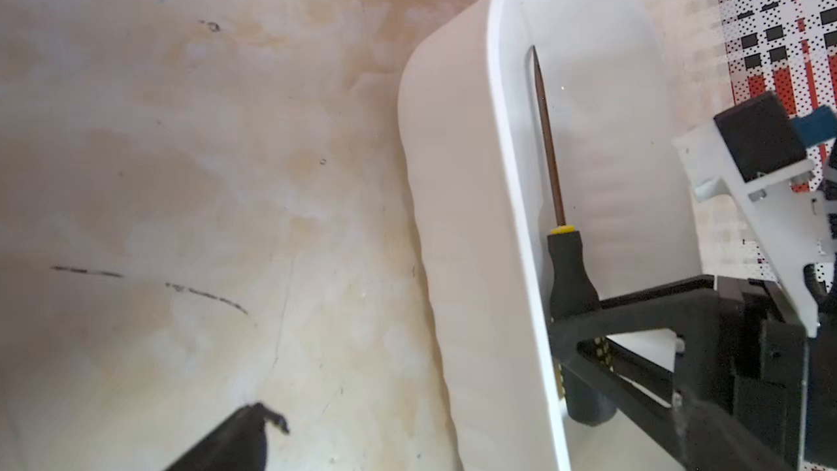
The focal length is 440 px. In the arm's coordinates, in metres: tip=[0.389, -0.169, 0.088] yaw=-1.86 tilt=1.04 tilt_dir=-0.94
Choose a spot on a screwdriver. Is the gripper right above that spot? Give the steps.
Screwdriver: pixel (574, 294)
Spot straight below the gripper: (296, 388)
Offset right in the picture ≈ 0.129 m
Offset up in the picture ≈ 0.033 m
Picture right, in the arm's axes = (cos(yaw), sin(yaw)) = (cos(-1.86), sin(-1.86)) = (-0.285, -0.958)
Picture up, in the arm's axes = (-sin(yaw), cos(yaw)) = (0.958, -0.285)
Move = offset right * picture right + offset up * picture up = 0.129 * (-0.285, -0.958) + 0.033 * (0.958, -0.285) = (-0.005, -0.133) m
Target = tip + move = (0.389, -0.169) + (-0.005, -0.133) = (0.384, -0.302) m
Distance to move = sqrt((-0.005)^2 + (-0.133)^2) = 0.133 m
Lined up (within 0.02 m)? 0.133 >= 0.02, so no
